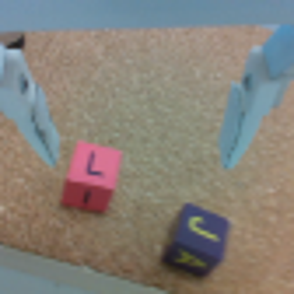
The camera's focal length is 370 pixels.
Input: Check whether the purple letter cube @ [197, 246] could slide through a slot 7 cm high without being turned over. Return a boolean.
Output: true
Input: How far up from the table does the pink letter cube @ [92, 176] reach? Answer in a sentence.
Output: Its top is 3.5 cm up.
